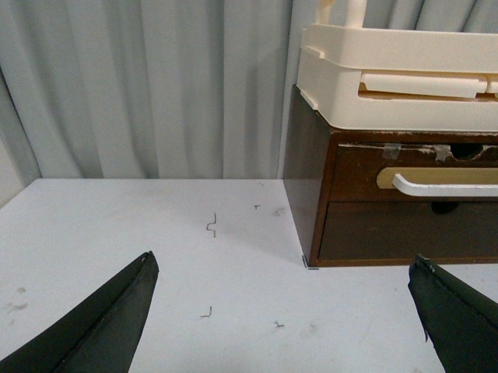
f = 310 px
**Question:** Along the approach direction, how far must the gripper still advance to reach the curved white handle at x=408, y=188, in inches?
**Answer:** Roughly 9.5 in.

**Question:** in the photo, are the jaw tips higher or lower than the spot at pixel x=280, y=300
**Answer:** Higher.

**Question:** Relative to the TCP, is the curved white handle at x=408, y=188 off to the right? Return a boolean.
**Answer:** True

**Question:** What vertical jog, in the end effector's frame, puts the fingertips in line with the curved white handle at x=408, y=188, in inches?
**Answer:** Down: 4.4 in.

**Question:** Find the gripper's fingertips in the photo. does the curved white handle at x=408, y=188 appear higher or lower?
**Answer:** Higher.

